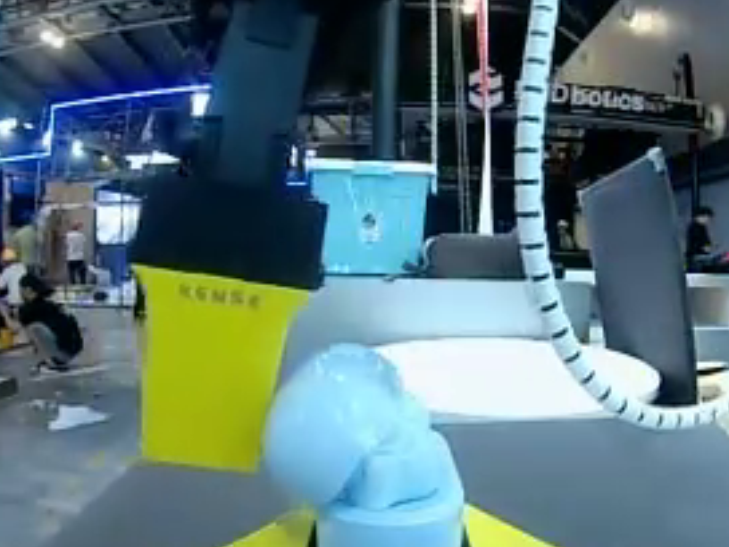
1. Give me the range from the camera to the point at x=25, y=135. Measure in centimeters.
580.9 centimeters, roughly.
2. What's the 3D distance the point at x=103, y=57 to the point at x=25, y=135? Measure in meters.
Roughly 1.340 meters.
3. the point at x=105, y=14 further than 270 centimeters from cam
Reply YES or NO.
YES.
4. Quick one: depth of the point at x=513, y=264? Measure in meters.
Close to 1.387 meters.
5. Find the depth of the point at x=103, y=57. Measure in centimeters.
The camera is 608.9 centimeters from the point at x=103, y=57.
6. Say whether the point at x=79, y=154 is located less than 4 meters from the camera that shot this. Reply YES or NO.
NO.
